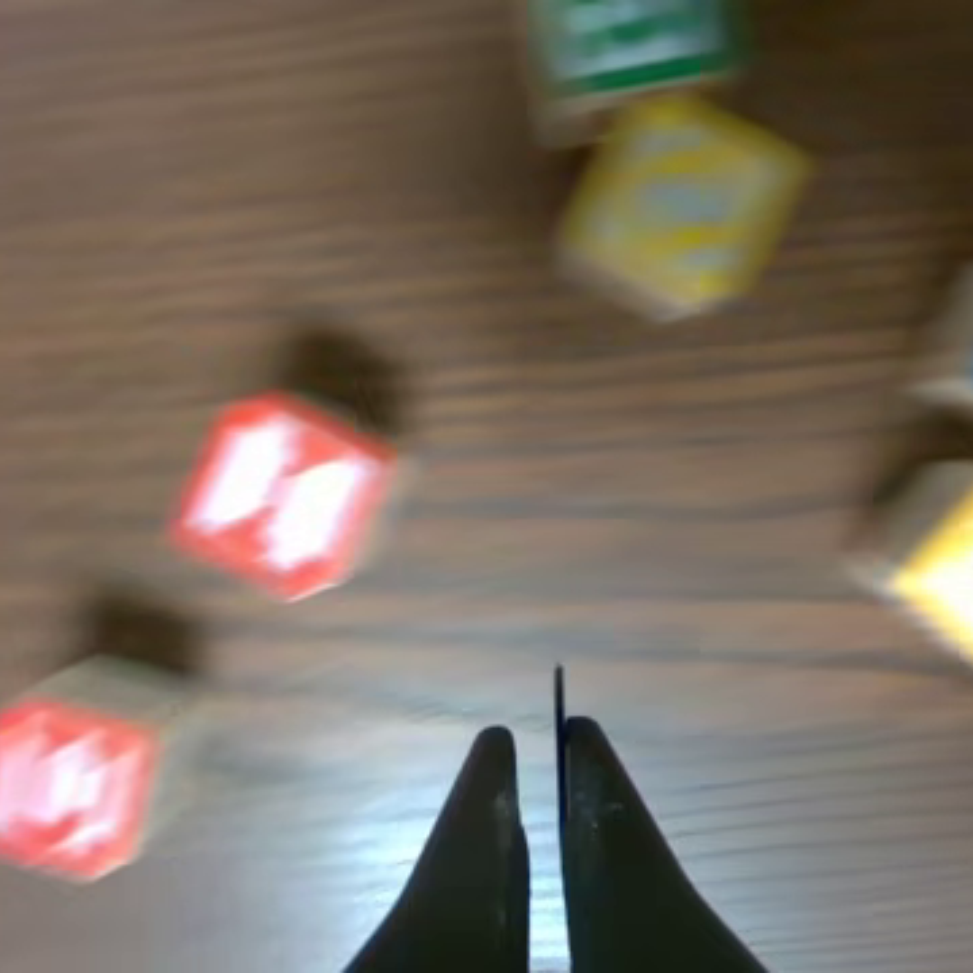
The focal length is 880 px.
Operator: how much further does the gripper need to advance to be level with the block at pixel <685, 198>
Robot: about 3.8 inches
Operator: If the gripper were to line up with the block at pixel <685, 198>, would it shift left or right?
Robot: right
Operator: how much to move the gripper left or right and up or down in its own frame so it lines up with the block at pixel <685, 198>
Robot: right: 1.2 inches / up: 2.0 inches
